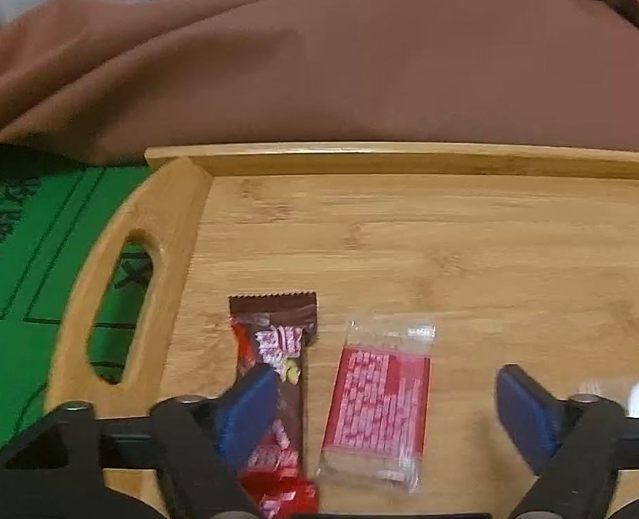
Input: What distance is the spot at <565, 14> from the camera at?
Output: 38.1 cm
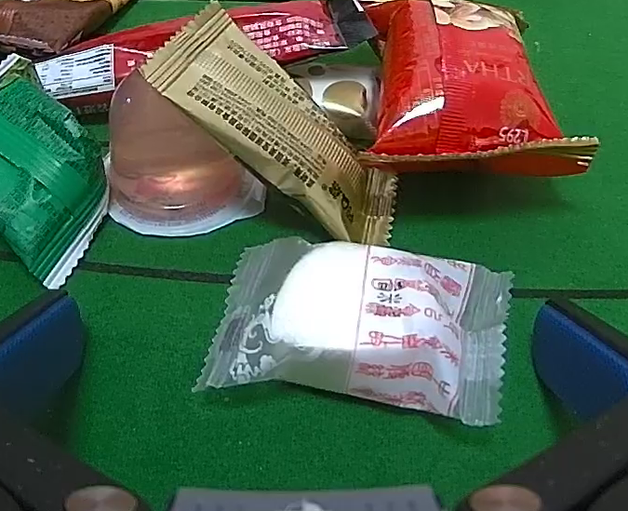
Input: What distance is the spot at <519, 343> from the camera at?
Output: 16.0 cm
